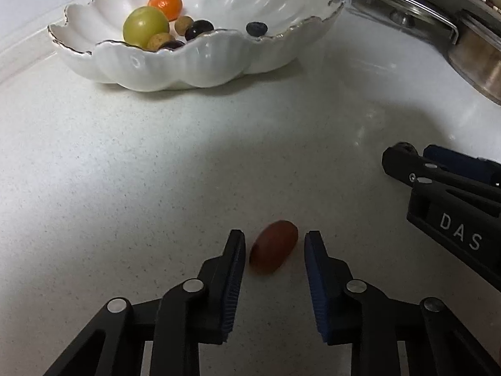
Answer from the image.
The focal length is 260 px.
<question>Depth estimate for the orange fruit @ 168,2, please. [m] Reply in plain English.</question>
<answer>The z-distance from the camera to the orange fruit @ 168,2 is 0.245m.</answer>
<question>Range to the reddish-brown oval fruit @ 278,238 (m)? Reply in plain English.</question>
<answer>The distance from the camera to the reddish-brown oval fruit @ 278,238 is 0.121m.</answer>
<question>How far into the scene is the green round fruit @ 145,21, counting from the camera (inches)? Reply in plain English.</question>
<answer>The green round fruit @ 145,21 appears at a camera distance of 7.4in.</answer>
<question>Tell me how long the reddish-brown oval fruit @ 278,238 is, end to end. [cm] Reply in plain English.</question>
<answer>The estimated length of the reddish-brown oval fruit @ 278,238 is 2.9cm.</answer>
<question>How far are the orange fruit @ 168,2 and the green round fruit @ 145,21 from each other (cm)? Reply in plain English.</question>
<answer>The orange fruit @ 168,2 and the green round fruit @ 145,21 sit about 8.8cm from each other.</answer>
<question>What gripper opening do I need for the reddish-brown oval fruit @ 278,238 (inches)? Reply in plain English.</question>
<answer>The real-world width of the reddish-brown oval fruit @ 278,238 is close to 0.7in.</answer>
